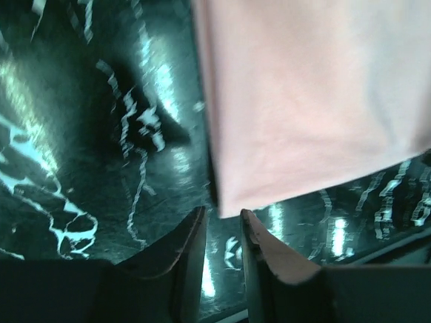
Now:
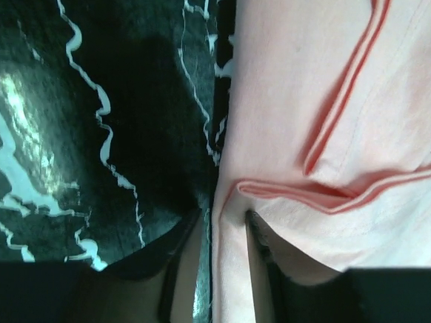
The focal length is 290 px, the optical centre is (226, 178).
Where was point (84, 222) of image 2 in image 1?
out of view
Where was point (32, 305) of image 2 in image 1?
on the gripper
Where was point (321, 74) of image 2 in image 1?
out of view
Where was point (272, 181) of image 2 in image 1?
out of view
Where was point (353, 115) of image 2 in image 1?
out of view
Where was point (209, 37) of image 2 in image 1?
out of view
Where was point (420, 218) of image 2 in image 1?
out of view
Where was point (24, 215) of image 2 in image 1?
out of view
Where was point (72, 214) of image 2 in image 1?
out of view
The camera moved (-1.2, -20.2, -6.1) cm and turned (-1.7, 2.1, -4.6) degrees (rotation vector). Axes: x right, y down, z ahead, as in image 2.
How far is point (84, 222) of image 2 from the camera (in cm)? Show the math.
Match in image 1: out of view, so can't triangulate
Estimated depth ≈ 13.0 cm
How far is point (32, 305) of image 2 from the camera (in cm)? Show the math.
Match in image 1: it moves with the camera, so can't triangulate
Estimated depth ≈ 3.4 cm
